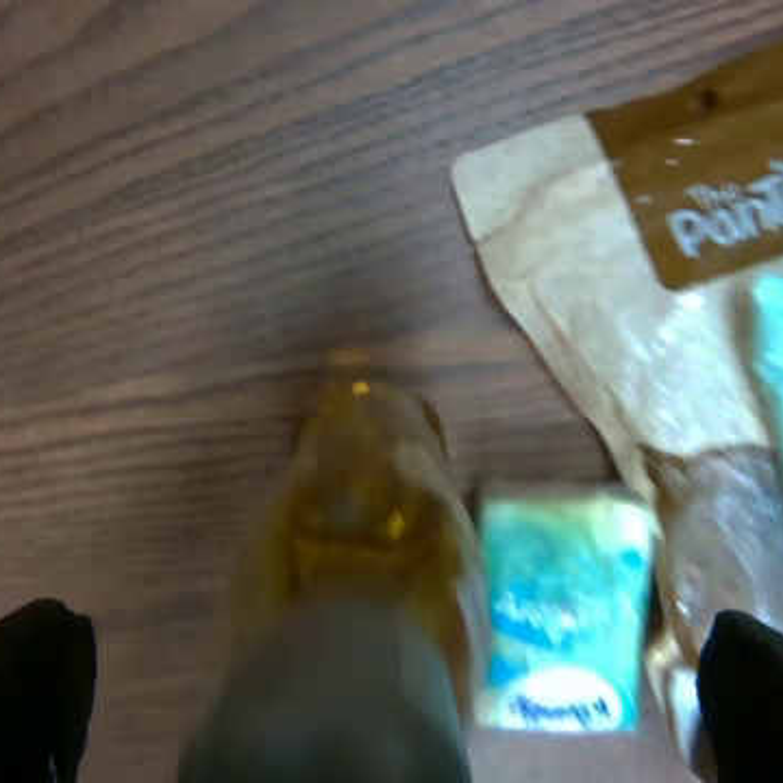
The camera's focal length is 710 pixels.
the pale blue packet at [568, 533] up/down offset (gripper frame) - Down 5.4 cm.
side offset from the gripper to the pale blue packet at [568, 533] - Right 5.2 cm.
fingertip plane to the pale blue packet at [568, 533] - 9.4 cm.
